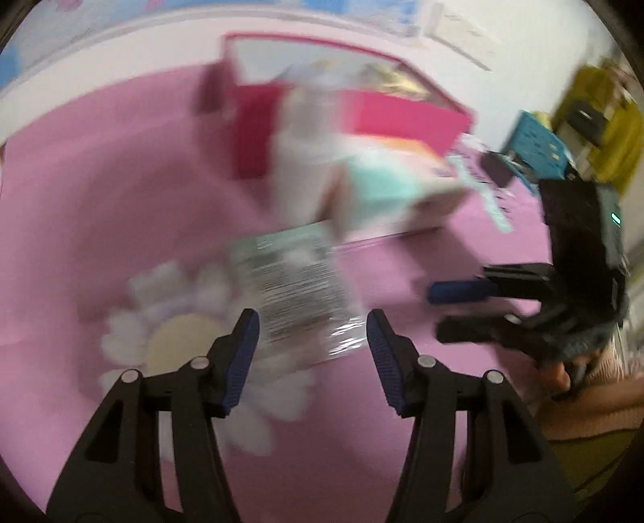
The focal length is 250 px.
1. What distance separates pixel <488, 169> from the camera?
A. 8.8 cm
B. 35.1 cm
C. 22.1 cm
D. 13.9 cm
B. 35.1 cm
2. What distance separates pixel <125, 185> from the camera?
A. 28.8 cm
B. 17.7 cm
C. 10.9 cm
B. 17.7 cm
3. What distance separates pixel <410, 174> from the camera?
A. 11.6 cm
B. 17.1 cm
B. 17.1 cm
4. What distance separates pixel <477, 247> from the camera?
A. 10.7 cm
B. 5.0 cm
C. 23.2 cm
C. 23.2 cm
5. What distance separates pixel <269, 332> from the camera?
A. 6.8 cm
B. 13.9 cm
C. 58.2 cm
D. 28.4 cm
B. 13.9 cm
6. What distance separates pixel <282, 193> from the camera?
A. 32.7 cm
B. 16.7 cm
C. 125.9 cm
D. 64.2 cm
B. 16.7 cm
